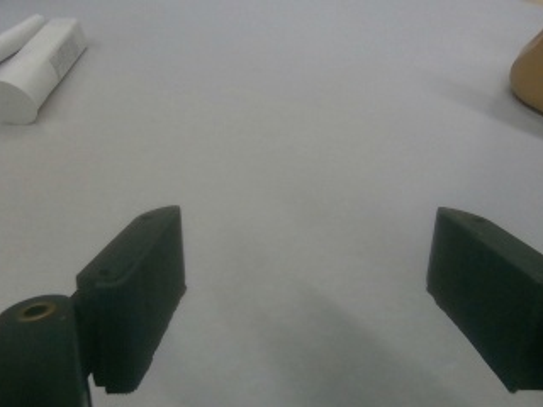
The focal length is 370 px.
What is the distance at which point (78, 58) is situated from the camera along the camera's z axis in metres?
0.25

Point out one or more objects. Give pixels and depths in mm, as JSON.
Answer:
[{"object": "white cylinder", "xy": [33, 72], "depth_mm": 202}]

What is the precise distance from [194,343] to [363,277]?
0.07 metres

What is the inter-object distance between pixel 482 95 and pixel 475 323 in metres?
0.19

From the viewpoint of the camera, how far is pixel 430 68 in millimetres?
246

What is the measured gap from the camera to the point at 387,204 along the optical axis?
0.554ft

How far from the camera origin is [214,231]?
159mm

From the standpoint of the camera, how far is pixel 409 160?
188mm

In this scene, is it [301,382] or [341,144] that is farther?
[341,144]

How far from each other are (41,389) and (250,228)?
0.380ft

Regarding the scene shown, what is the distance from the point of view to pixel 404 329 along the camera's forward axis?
131 millimetres

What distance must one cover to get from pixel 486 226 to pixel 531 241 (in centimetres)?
9.4

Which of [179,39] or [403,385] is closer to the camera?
[403,385]

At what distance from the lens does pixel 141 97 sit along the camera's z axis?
223mm

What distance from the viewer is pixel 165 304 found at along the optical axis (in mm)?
83

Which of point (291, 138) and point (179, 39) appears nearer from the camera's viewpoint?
point (291, 138)

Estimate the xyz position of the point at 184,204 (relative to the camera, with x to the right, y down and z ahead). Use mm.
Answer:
(-40, 0, 169)

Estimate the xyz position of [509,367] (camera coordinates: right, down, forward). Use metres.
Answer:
(0.046, 0.032, 0.070)
